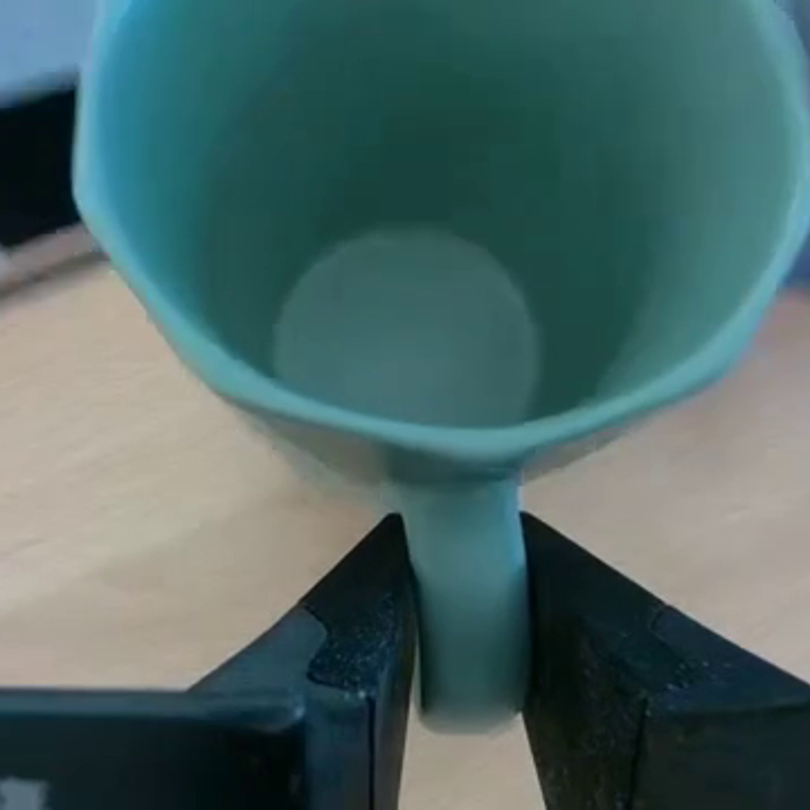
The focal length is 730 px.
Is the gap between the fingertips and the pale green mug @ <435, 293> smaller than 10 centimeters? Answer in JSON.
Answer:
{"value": true}
